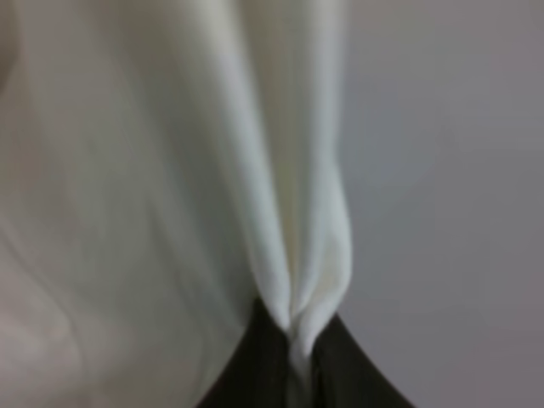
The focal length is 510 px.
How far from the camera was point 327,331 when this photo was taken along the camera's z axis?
0.099 metres

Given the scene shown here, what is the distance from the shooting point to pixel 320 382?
84 millimetres

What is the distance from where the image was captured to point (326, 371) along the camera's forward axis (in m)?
0.086

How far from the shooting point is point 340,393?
0.261 feet

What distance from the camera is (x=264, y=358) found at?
0.296 ft
